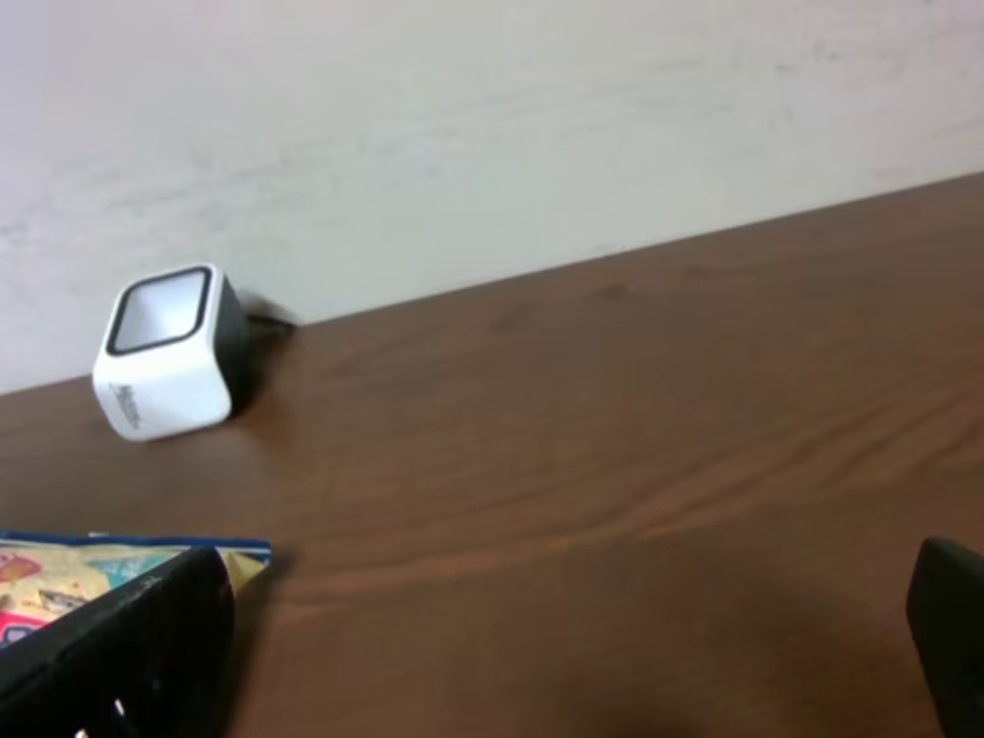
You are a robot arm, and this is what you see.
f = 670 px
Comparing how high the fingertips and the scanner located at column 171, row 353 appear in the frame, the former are lower.
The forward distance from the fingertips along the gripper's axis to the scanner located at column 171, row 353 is 33.5 centimeters.
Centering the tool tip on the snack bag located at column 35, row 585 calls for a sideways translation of 20.9 centimeters left.
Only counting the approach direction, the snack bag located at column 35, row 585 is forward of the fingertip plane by 12.8 centimeters.
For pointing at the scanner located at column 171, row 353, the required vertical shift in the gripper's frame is down.
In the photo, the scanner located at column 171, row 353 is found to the left of the gripper.
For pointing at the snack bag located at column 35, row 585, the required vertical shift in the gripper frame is down.
